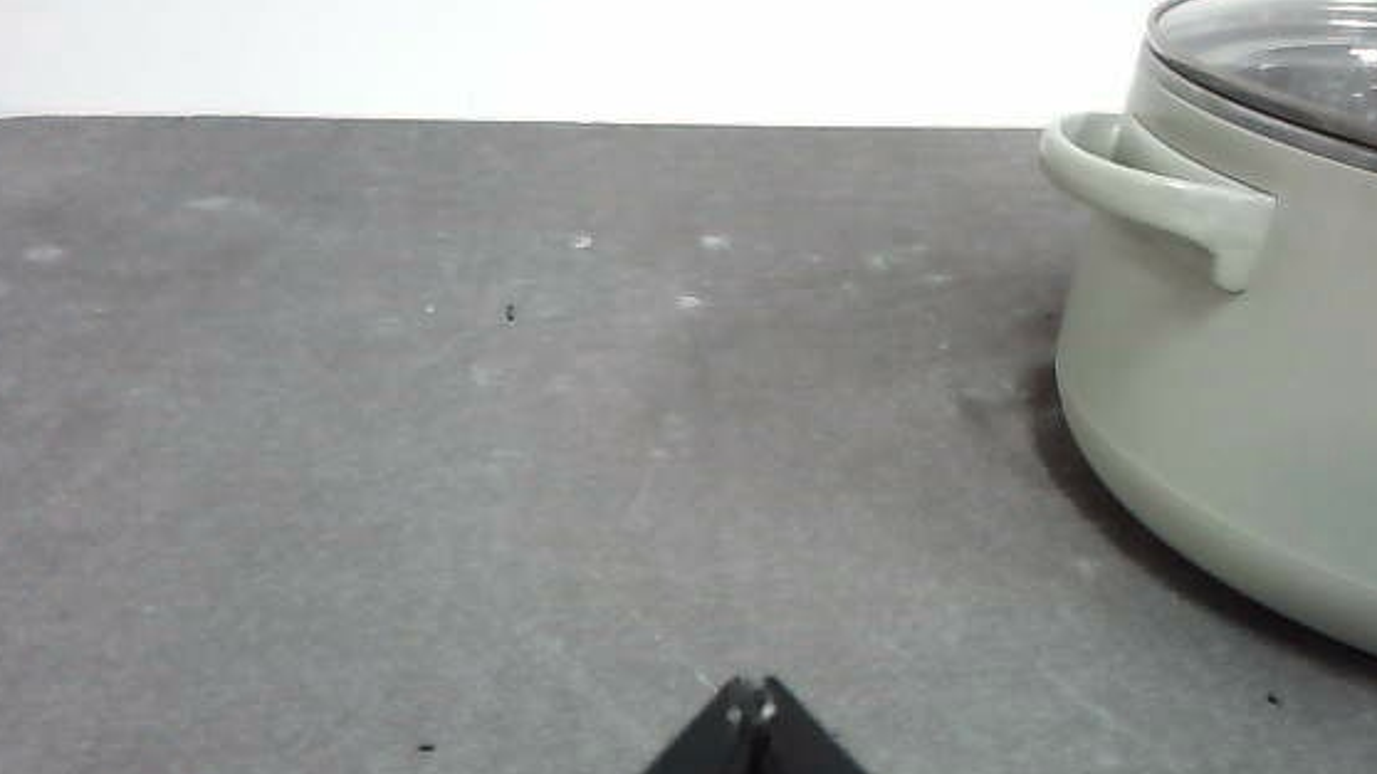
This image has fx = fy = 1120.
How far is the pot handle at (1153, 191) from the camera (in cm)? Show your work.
Real size ≈ 6.2 cm
Opposite edges: (1043, 133), (1259, 248)
Size in pixels = √((1259 - 1043)² + (248 - 133)²) = 245 px
Distance = focal length · real size / size in pixels = 1120 · 6.2 / 245 = 28.3 cm
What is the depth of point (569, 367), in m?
0.441
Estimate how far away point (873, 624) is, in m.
0.319
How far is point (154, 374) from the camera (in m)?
0.421
